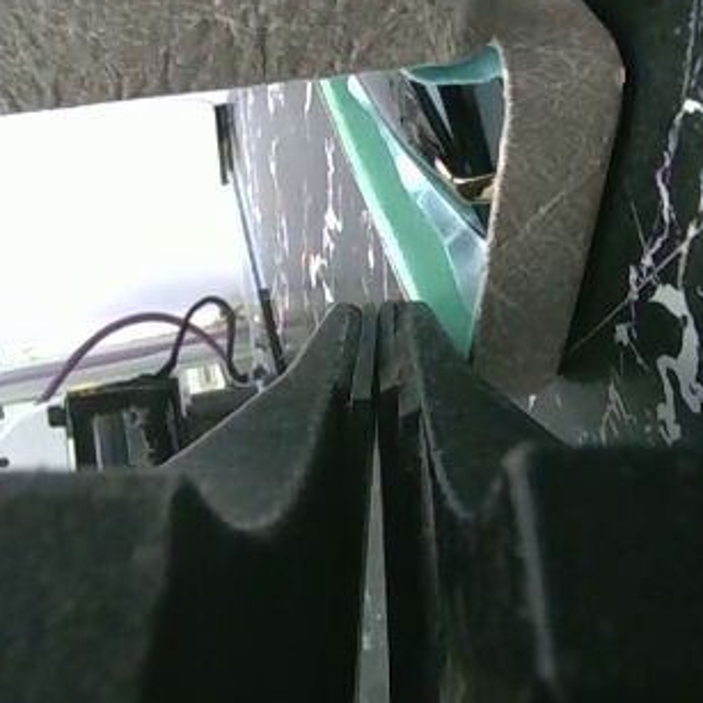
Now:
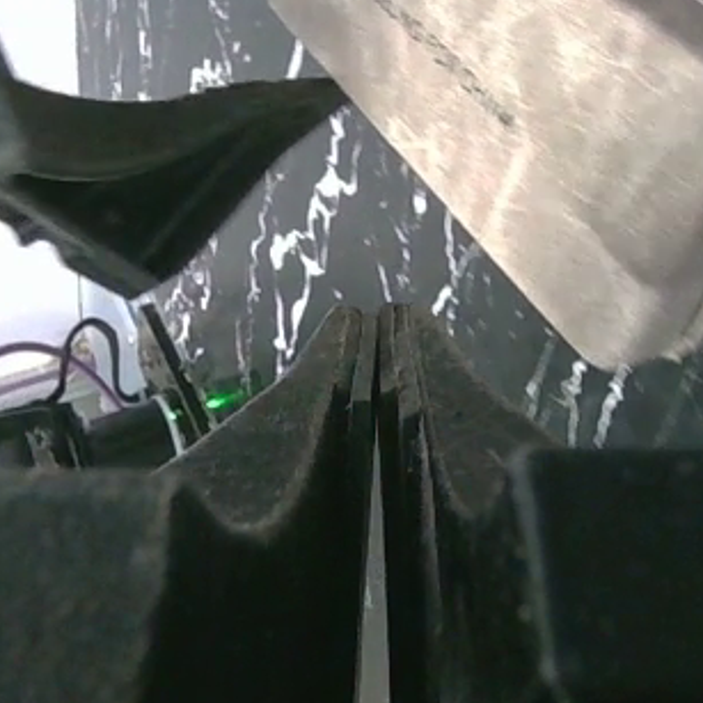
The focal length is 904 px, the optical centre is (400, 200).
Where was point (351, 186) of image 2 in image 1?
[340, 224]
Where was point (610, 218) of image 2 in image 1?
hidden
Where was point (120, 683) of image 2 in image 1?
on the gripper
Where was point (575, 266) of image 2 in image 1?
hidden
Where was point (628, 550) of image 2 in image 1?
on the gripper
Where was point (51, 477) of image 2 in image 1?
on the gripper
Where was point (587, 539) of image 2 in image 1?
on the gripper
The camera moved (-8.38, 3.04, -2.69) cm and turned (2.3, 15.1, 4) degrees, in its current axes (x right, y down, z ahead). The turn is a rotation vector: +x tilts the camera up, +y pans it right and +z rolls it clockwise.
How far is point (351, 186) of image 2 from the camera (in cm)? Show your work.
Same point in image 1: (340, 224)
Lens distortion: small
Corrected for the turn = (340, 224) rotated by (-2.3, -15.1, -4) degrees = (94, 276)
Disparity in x = 94 − 351 = -257 px
Pixels from centre = 94 − 400 = -306 px
Depth = (focal length × move right − pixels from centre × move ahead) / disparity = (904 × (-8.38) − (-306) × (-2.69)) / (-257) = (-7575.52 − 823.14) / (-257) = -8398.66 / (-257) = 32.7 cm
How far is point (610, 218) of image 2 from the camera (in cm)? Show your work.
Same point in image 1: hidden, so can't triangulate
Depth ≈ 16.1 cm
